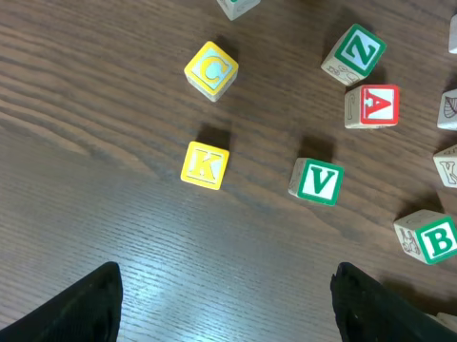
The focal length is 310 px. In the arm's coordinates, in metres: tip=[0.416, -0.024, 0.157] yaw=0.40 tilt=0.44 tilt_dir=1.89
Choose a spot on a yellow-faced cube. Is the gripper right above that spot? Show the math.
Yellow-faced cube: at (207, 158)
Where the gripper would land: (215, 208)
Error right in the picture: about -0.008 m
Error up in the picture: about 0.041 m
Picture right, in the arm's axes = (cos(yaw), sin(yaw)) = (cos(0.40), sin(0.40)) = (0.921, 0.389)
Picture up, in the arm's axes = (-sin(yaw), cos(yaw)) = (-0.389, 0.921)
Move = error right * picture right + error up * picture up = -0.008 * (0.921, 0.389) + 0.041 * (-0.389, 0.921) = (-0.023, 0.035) m
Target = tip + move = (0.416, -0.024) + (-0.023, 0.035) = (0.393, 0.011) m
Distance to move = sqrt((-0.023)^2 + 0.035^2) = 0.042 m
Lined up (within 0.02 m)? 0.042 >= 0.02, so no
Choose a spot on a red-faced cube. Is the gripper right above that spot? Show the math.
Red-faced cube: at (373, 100)
Where the gripper would land: (215, 208)
Error right in the picture: about 0.113 m
Error up in the picture: about 0.086 m
Picture right, in the arm's axes = (cos(yaw), sin(yaw)) = (cos(0.40), sin(0.40)) = (0.921, 0.389)
Picture up, in the arm's axes = (-sin(yaw), cos(yaw)) = (-0.389, 0.921)
Move = error right * picture right + error up * picture up = 0.113 * (0.921, 0.389) + 0.086 * (-0.389, 0.921) = (0.071, 0.123) m
Target = tip + move = (0.416, -0.024) + (0.071, 0.123) = (0.487, 0.099) m
Distance to move = sqrt(0.071^2 + 0.123^2) = 0.142 m
Lined up (within 0.02 m)? 0.142 >= 0.02, so no
